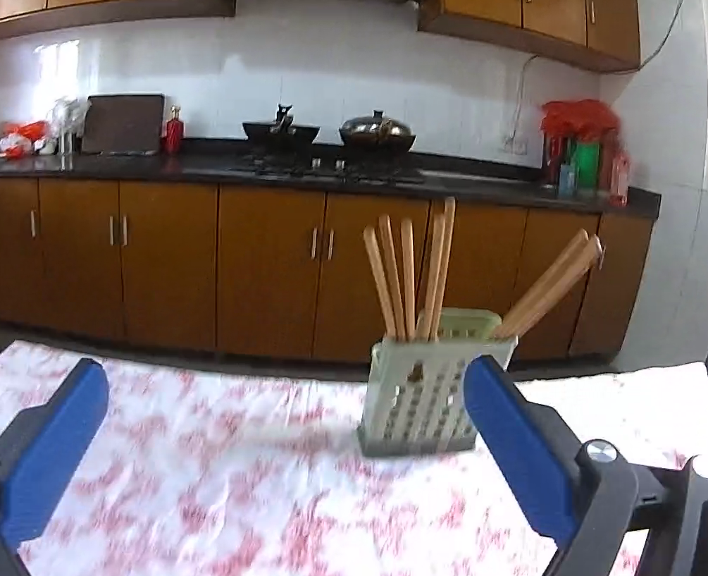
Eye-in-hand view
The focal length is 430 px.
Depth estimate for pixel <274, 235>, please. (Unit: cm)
149.6 centimetres
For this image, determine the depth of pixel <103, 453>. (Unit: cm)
35.1 centimetres
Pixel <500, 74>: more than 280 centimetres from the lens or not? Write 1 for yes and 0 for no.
0
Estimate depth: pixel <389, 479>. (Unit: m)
0.398 metres
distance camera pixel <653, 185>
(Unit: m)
1.668 metres
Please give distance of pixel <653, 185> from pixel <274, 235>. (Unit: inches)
69.4 inches
